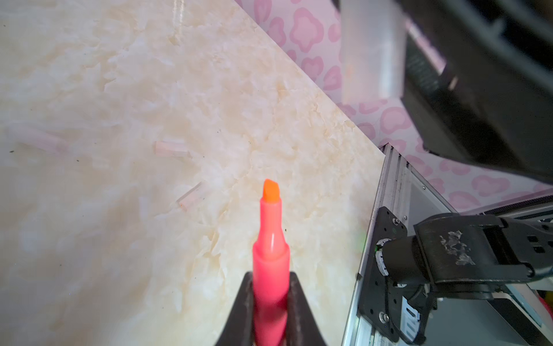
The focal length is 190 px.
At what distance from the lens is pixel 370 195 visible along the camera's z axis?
40.1 centimetres

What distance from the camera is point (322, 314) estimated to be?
0.825ft

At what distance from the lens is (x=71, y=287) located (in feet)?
0.535

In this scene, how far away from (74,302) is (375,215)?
43.0 centimetres

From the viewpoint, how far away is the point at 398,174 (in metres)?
0.484

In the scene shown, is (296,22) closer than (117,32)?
No

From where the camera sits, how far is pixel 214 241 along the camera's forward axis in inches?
8.98

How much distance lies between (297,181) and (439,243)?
195mm

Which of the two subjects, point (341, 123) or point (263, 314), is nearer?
point (263, 314)

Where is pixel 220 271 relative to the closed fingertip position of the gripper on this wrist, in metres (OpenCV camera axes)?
(-0.054, 0.052, 0.124)

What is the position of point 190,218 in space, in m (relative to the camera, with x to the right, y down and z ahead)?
(-0.092, 0.049, 0.227)

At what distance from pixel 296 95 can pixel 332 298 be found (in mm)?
361

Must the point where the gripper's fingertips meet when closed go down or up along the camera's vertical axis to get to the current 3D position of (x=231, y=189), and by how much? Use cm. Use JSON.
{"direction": "up", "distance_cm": 3.0}

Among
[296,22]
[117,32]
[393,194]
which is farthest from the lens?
[296,22]

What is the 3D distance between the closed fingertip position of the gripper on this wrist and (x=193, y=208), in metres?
0.166

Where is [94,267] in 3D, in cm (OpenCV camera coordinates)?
(-15.7, 7.9, 17.4)

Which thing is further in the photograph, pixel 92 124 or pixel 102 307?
pixel 92 124

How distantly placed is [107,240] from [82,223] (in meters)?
0.027

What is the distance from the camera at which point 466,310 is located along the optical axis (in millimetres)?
380

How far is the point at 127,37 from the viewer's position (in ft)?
0.955

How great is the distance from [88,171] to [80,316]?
4.86 inches

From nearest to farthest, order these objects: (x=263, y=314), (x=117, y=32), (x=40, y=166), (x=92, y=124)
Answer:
(x=263, y=314), (x=40, y=166), (x=92, y=124), (x=117, y=32)

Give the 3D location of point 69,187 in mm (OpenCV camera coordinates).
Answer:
(-195, 13, 189)

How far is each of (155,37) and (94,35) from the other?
79 mm

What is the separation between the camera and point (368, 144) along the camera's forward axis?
481 mm

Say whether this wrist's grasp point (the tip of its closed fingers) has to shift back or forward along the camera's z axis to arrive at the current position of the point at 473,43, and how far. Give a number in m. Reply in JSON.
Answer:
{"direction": "back", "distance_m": 0.052}

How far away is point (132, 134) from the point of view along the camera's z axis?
0.236 metres
